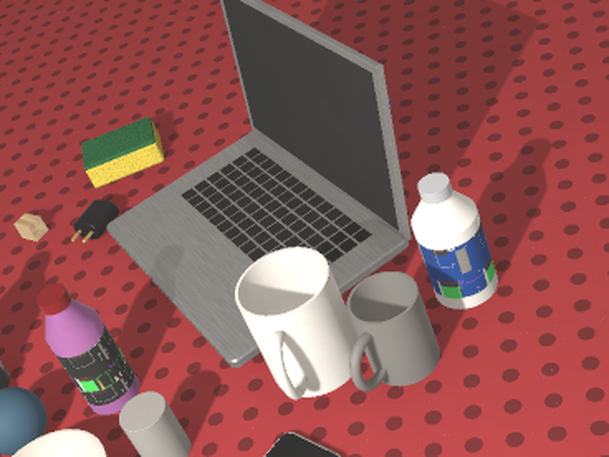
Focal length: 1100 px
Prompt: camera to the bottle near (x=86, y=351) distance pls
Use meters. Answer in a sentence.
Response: It's 1.069 m away.

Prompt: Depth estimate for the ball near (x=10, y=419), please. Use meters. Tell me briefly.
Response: 1.080 m.

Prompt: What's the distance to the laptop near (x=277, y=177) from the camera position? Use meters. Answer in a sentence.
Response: It's roughly 1.314 m from the lens.

